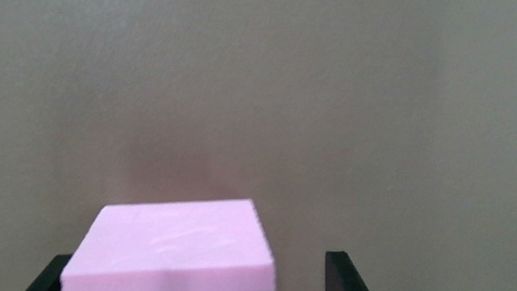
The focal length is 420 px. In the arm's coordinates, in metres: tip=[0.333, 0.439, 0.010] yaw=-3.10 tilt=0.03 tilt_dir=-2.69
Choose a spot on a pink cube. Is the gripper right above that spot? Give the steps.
Pink cube: at (168, 283)
Going straight down, the gripper lands at: (201, 260)
Gap right in the picture ≈ -0.007 m
Gap up in the picture ≈ 0.015 m, after correcting for the viewing angle (in raw pixels, the point is below the landing spot)
Picture right, in the arm's axes = (cos(yaw), sin(yaw)) = (cos(-3.10), sin(-3.10)) = (-0.999, -0.042)
Picture up, in the arm's axes = (-sin(yaw), cos(yaw)) = (0.042, -0.999)
Move = gap right × picture right + gap up × picture up = -0.007 × (-0.999, -0.042) + 0.015 × (0.042, -0.999) = (0.008, -0.015) m
New position = tip + move = (0.333, 0.439) + (0.008, -0.015) = (0.341, 0.424) m
Distance to move = √(0.008² + (-0.015)²) = 0.017 m
Lined up (within 0.02 m)? 0.017 < 0.02, so yes
